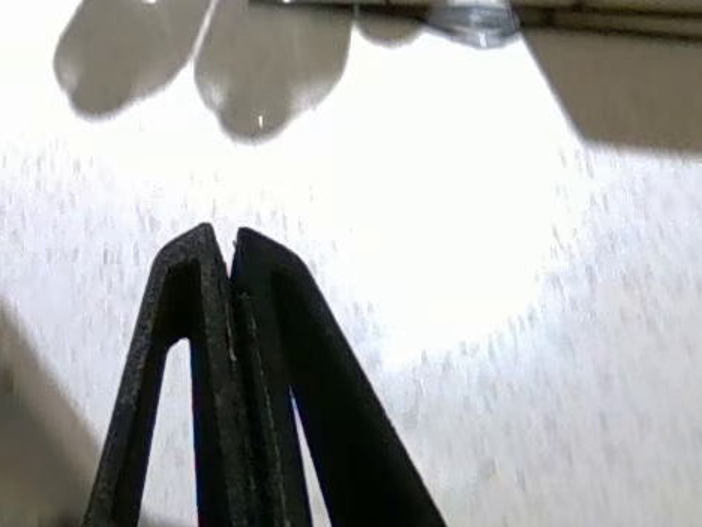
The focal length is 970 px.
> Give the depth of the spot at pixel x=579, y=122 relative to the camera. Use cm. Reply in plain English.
Roughly 47.4 cm from the viewpoint.
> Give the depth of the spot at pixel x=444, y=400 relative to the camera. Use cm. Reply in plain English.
Roughly 40.6 cm from the viewpoint.
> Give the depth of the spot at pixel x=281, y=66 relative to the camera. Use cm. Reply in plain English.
Roughly 50.4 cm from the viewpoint.
